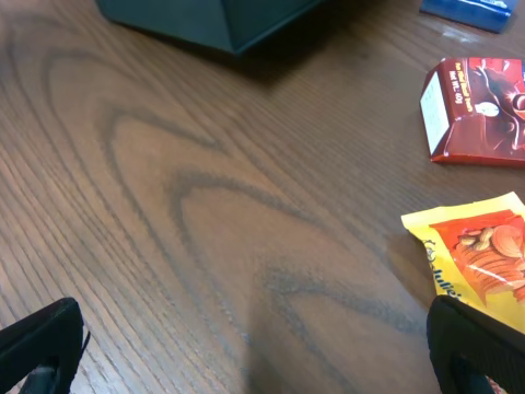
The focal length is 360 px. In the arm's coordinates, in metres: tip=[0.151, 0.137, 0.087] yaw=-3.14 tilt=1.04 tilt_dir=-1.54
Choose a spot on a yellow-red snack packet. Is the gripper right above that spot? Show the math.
Yellow-red snack packet: at (475, 235)
Where the gripper would land: (258, 381)
Offset right in the image ≈ 0.116 m
Offset up in the image ≈ 0.065 m
Image right, in the arm's axes = (cos(yaw), sin(yaw)) = (cos(-3.14), sin(-3.14)) = (-1.000, -0.002)
Image up, in the arm's axes = (-sin(yaw), cos(yaw)) = (0.002, -1.000)
Move = offset right * image right + offset up * image up = 0.116 * (-1.000, -0.002) + 0.065 * (0.002, -1.000) = (-0.116, -0.065) m
New position = tip + move = (0.151, 0.137) + (-0.116, -0.065) = (0.035, 0.072) m
Length of the move = sqrt((-0.116)^2 + (-0.065)^2) = 0.133 m
Lined up (within 0.02 m)? 0.133 >= 0.02, so no
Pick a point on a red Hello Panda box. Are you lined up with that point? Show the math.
Red Hello Panda box: at (511, 109)
Where the gripper would land: (258, 381)
Offset right in the image ≈ 0.155 m
Offset up in the image ≈ 0.140 m
Image right, in the arm's axes = (cos(yaw), sin(yaw)) = (cos(-3.14), sin(-3.14)) = (-1.000, -0.002)
Image up, in the arm's axes = (-sin(yaw), cos(yaw)) = (0.002, -1.000)
Move = offset right * image right + offset up * image up = 0.155 * (-1.000, -0.002) + 0.140 * (0.002, -1.000) = (-0.155, -0.140) m
New position = tip + move = (0.151, 0.137) + (-0.155, -0.140) = (-0.004, -0.003) m
Length of the move = sqrt((-0.155)^2 + (-0.140)^2) = 0.209 m
Lined up (within 0.02 m)? 0.209 >= 0.02, so no
